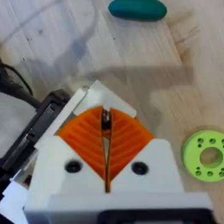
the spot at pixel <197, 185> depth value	416 mm.
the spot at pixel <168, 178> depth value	109 mm.
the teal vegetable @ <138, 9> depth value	351 mm.
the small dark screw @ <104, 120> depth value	161 mm.
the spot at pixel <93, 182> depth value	105 mm.
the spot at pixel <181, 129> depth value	402 mm.
